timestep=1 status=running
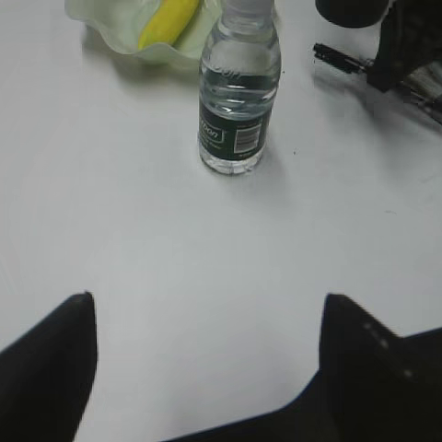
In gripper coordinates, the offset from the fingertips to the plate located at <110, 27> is 9.7 cm left, 7.6 cm up and 41.2 cm forward.
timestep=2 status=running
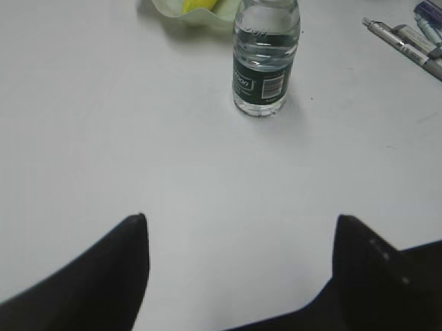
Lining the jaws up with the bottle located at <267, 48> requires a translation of 2.5 cm right and 3.6 cm up.
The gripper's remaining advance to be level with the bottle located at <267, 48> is 21.8 cm.
